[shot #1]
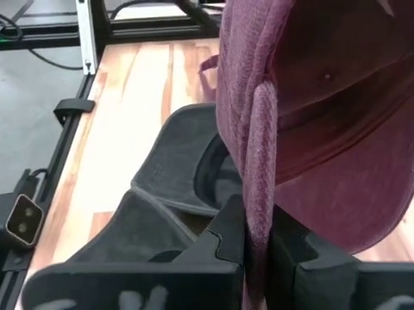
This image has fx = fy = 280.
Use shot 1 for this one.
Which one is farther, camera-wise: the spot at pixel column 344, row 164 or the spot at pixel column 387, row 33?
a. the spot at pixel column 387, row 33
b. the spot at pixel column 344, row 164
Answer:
b.
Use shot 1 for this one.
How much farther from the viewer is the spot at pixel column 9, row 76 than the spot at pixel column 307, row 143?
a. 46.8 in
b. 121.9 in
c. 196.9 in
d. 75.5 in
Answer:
d.
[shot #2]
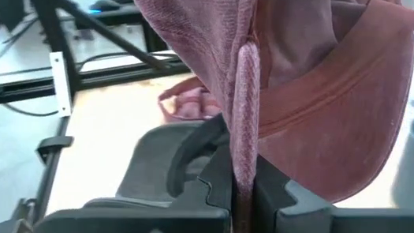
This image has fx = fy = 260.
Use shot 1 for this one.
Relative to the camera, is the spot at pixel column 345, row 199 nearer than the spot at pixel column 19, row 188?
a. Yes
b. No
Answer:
a.
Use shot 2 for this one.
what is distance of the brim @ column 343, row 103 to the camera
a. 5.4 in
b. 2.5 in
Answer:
a.
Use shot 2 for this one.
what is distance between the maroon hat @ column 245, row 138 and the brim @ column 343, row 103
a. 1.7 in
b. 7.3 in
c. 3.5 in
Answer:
c.
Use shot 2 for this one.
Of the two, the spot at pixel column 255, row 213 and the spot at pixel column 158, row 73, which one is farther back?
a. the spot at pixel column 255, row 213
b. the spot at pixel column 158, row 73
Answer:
b.
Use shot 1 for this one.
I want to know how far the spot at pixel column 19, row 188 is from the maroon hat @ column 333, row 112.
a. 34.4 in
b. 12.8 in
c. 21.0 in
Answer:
b.
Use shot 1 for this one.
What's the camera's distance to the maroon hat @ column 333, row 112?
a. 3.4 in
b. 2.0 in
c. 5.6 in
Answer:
c.
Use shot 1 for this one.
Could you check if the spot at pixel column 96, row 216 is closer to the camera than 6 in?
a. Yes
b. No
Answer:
b.
